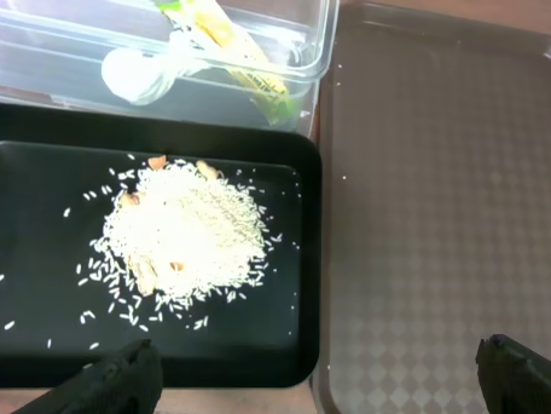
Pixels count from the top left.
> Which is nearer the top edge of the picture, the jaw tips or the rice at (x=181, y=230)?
The rice at (x=181, y=230)
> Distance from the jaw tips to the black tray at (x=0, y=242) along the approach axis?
17.3 cm
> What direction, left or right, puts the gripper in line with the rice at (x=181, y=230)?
Left
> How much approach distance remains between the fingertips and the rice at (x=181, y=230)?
19.7 cm
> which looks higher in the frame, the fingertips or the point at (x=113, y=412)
The fingertips
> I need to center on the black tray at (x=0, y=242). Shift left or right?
Left
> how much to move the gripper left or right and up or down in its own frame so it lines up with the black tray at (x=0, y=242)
22.9 cm to the left / 6.7 cm down
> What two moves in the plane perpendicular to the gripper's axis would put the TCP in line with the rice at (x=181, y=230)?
10.4 cm to the left / 6.9 cm down
